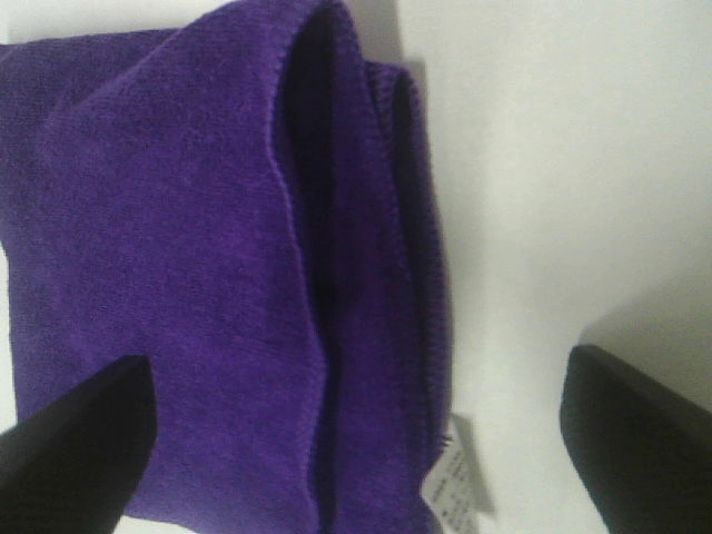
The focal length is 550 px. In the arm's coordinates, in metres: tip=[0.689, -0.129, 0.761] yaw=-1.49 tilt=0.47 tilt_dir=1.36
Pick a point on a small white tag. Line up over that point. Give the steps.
Small white tag: at (456, 483)
Spot straight below the gripper: (388, 359)
Gap right in the picture: about 0.017 m
Gap up in the picture: about -0.033 m
Picture right, in the arm's axes = (cos(yaw), sin(yaw)) = (cos(-1.49), sin(-1.49)) = (0.081, -0.997)
Picture up, in the arm's axes = (-sin(yaw), cos(yaw)) = (0.997, 0.081)
Move = gap right * picture right + gap up * picture up = 0.017 * (0.081, -0.997) + (-0.033) * (0.997, 0.081) = (-0.032, -0.020) m
Target = tip + move = (0.689, -0.129) + (-0.032, -0.020) = (0.657, -0.149) m
Distance to move = sqrt((-0.032)^2 + (-0.020)^2) = 0.038 m
Lined up to begin with (within 0.02 m)? 0.038 >= 0.02, so no
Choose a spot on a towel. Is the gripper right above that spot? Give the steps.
Towel: at (188, 255)
Spot straight below the gripper: (388, 359)
Gap right in the picture: about -0.065 m
Gap up in the picture: about 0.017 m
Picture right, in the arm's axes = (cos(yaw), sin(yaw)) = (cos(-1.49), sin(-1.49)) = (0.081, -0.997)
Picture up, in the arm's axes = (-sin(yaw), cos(yaw)) = (0.997, 0.081)
Move = gap right * picture right + gap up * picture up = -0.065 * (0.081, -0.997) + 0.017 * (0.997, 0.081) = (0.012, 0.066) m
Target = tip + move = (0.689, -0.129) + (0.012, 0.066) = (0.701, -0.063) m
Distance to move = sqrt(0.012^2 + 0.066^2) = 0.067 m
Lined up (within 0.02 m)? 0.067 >= 0.02, so no
